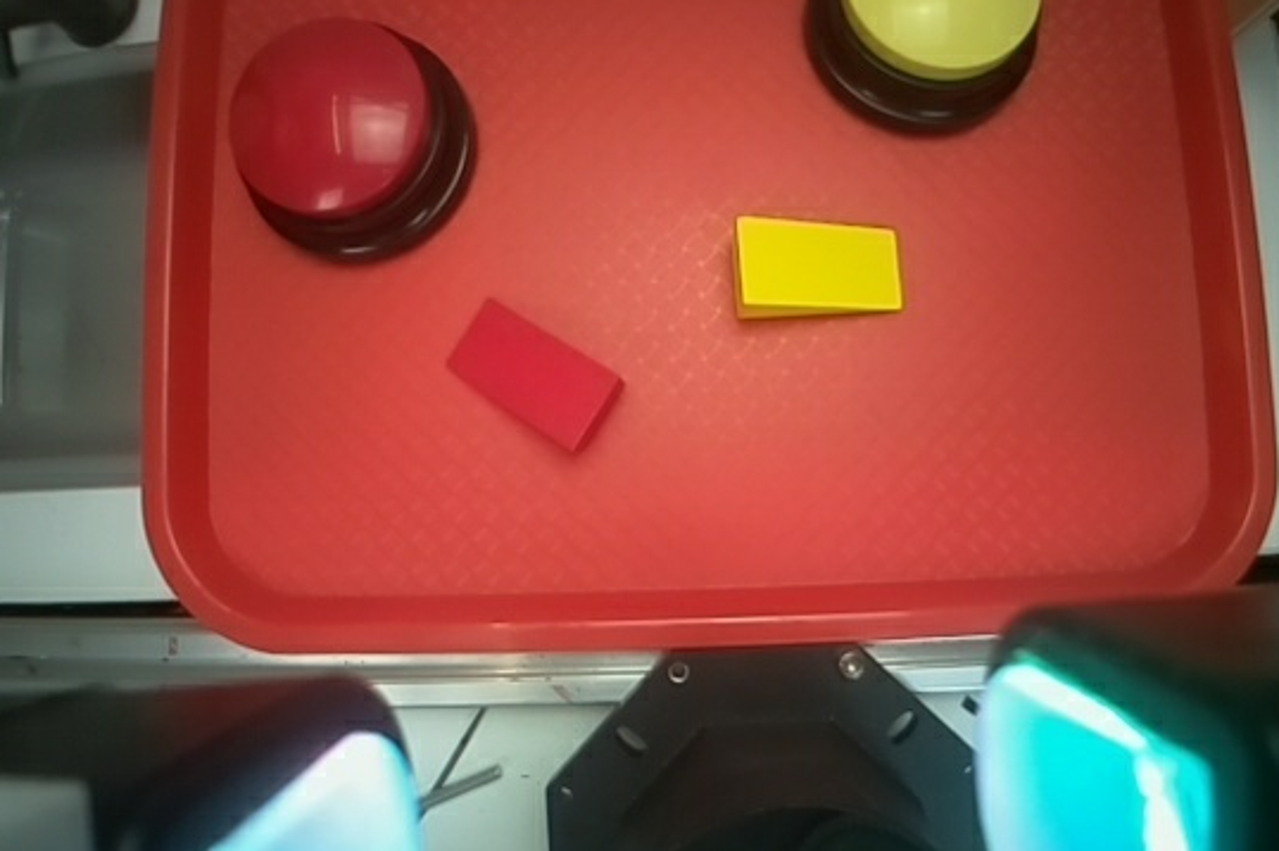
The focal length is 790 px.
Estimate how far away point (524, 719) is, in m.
0.280
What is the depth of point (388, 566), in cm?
28.5
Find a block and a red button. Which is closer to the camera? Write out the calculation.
Block: at (524, 369), depth ≈ 28.3 cm
Red button: at (329, 103), depth ≈ 25.6 cm
Compare the depths: 25.6 < 28.3
Closer: red button
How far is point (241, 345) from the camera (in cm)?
28.8
